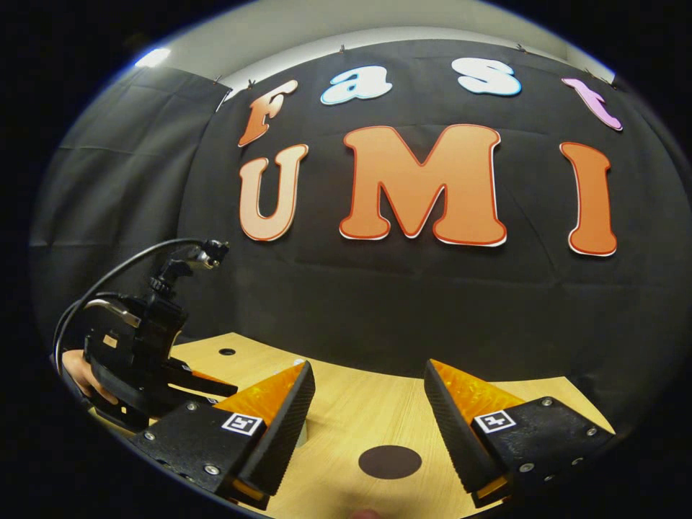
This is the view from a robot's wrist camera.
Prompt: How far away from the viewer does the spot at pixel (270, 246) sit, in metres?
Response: Close to 0.675 m.

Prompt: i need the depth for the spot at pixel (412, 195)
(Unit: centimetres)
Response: The depth is 46.3 cm.

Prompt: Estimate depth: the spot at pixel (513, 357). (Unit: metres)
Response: I'd estimate 0.376 m.

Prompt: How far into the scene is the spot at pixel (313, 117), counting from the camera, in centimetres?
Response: 60.4 cm, roughly.

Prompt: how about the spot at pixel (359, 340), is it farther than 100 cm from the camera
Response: No

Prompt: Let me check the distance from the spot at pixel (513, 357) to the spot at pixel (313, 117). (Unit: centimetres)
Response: Approximately 94.2 cm.

